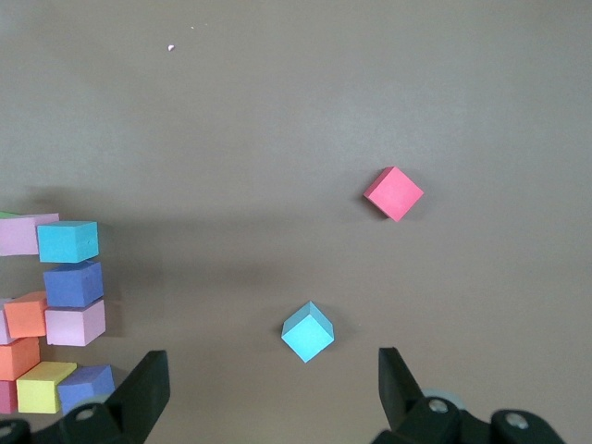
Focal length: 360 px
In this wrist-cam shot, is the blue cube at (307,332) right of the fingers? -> Yes
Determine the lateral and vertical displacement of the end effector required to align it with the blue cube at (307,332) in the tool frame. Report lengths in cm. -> 2.9 centimetres right; 15.7 centimetres down
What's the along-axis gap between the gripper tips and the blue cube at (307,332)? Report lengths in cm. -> Approximately 38.4 centimetres
